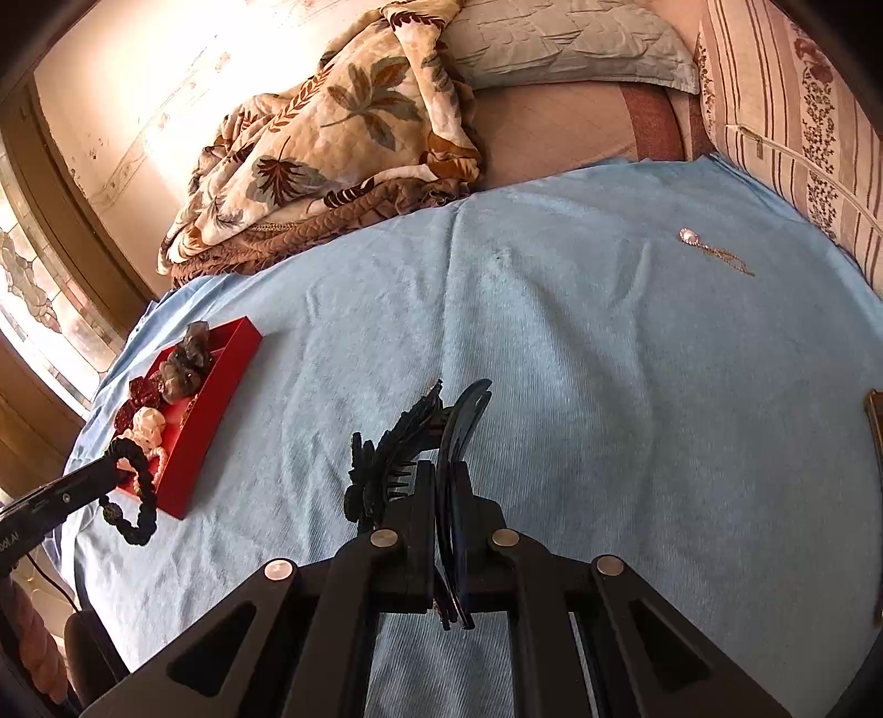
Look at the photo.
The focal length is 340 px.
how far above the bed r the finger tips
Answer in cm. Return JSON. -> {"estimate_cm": 5.0}
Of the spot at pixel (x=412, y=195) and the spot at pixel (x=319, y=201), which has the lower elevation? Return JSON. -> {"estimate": "spot at pixel (x=412, y=195)"}
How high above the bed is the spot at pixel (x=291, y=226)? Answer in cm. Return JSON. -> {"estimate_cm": 4.9}
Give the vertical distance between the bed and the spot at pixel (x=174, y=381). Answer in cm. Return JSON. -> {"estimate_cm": 4.3}
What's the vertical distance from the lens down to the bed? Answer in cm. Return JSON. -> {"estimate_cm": 16.6}
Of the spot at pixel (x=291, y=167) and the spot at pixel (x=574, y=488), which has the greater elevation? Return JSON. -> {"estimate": "spot at pixel (x=291, y=167)"}
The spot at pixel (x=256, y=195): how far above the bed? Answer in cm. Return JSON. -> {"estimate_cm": 13.2}
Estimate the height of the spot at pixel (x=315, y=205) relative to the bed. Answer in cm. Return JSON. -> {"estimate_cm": 6.4}
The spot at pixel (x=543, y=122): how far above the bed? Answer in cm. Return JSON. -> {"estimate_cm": 7.3}
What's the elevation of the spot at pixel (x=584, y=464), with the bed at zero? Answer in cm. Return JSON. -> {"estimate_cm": 0.0}
